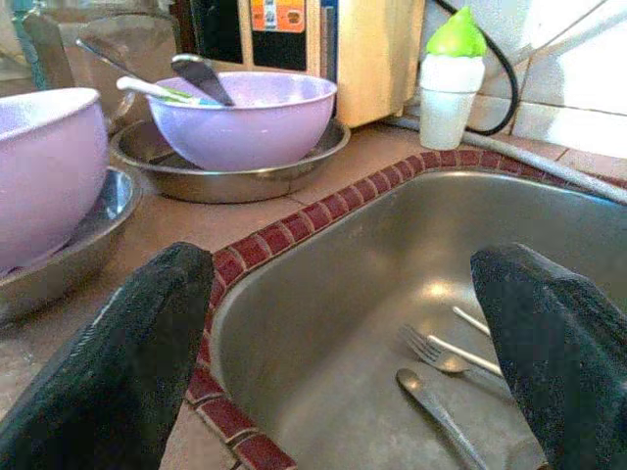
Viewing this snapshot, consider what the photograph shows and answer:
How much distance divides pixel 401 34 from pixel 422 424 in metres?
0.345

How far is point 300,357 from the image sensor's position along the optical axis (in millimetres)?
284

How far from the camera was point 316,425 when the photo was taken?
29.0 cm

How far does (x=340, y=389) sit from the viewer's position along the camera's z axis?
311 millimetres

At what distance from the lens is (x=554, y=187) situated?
328 mm

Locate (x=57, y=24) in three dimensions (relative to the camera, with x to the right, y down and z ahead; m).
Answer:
(-0.217, -0.174, 0.333)

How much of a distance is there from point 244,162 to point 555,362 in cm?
22.6

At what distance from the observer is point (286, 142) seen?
268 millimetres

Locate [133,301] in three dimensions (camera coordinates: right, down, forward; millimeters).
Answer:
(-30, 12, 67)

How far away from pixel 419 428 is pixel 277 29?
35.9cm

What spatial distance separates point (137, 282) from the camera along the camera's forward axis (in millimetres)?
71

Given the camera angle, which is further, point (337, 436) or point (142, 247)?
point (337, 436)

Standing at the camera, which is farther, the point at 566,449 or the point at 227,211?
the point at 227,211

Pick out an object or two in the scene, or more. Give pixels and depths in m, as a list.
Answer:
- fork (436,353): 0.353 m

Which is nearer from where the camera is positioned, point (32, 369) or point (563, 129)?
point (32, 369)

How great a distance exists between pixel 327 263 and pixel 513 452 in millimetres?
192

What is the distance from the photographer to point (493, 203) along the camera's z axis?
1.171 feet

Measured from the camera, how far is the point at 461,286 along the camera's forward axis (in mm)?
394
